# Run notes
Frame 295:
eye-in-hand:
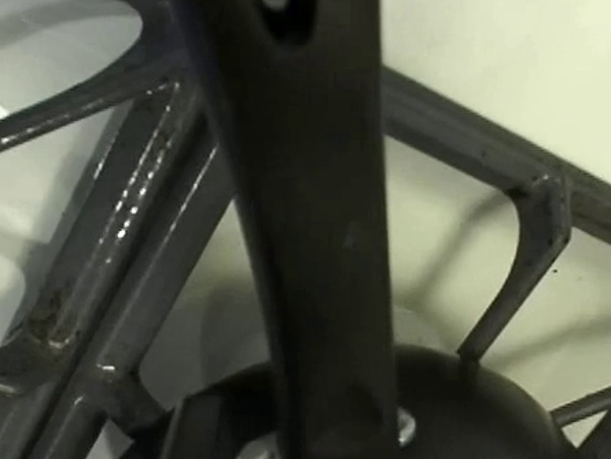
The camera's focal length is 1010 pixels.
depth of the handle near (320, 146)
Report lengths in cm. Relative to the camera, the handle near (320, 146) sits at a depth of 16 cm.
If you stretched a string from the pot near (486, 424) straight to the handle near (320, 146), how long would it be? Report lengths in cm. A string stretched from the pot near (486, 424) to the handle near (320, 146) would measure 14 cm.
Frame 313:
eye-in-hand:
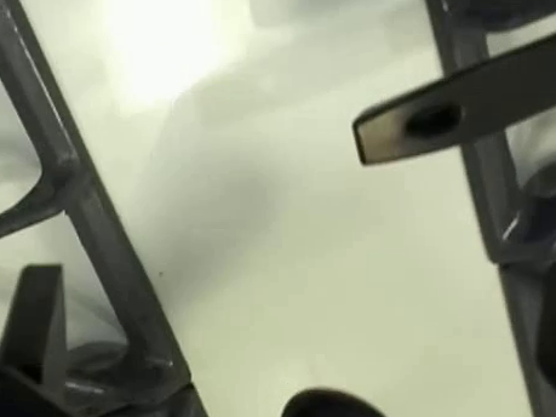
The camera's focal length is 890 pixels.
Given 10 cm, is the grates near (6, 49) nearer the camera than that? No
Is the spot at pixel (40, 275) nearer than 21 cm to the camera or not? Yes
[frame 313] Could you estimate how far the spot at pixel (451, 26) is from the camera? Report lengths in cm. The spot at pixel (451, 26) is at a depth of 34 cm.
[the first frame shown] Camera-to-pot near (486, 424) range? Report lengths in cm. Measured from the camera, the pot near (486, 424) is 27 cm away.
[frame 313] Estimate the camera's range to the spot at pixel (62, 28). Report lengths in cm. The estimated depth of the spot at pixel (62, 28) from the camera is 31 cm.
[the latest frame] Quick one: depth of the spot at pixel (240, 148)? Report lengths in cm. The photo places the spot at pixel (240, 148) at a depth of 35 cm.
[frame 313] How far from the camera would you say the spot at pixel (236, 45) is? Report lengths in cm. Relative to the camera, the spot at pixel (236, 45) sits at a depth of 33 cm.
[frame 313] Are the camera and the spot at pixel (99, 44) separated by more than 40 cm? No
